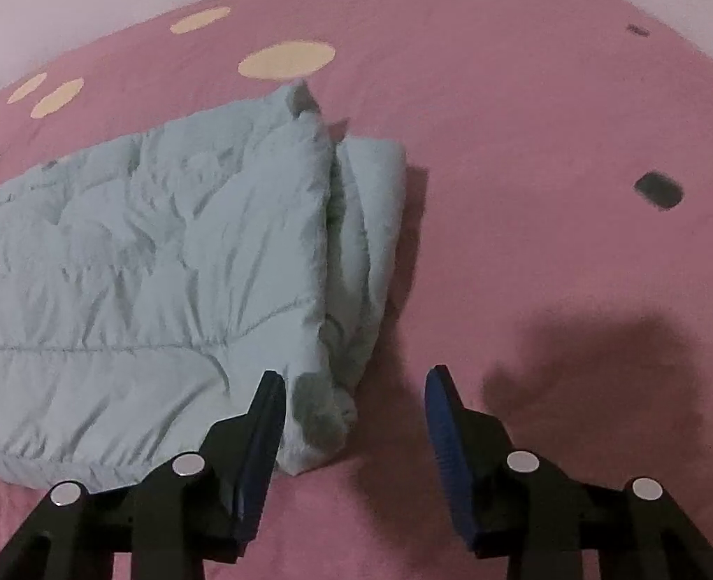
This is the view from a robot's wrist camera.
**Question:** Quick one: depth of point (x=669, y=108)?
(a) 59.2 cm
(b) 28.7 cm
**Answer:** (b)

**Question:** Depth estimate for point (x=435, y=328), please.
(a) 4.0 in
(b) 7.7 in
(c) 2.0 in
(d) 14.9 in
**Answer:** (b)

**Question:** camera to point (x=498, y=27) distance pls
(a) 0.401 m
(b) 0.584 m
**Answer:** (a)

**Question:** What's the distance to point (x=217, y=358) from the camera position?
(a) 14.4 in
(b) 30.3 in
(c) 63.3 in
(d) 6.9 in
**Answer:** (d)

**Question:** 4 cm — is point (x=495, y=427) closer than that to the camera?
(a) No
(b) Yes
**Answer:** (a)

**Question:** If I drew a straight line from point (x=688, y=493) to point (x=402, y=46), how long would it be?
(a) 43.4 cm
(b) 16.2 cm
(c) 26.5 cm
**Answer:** (a)

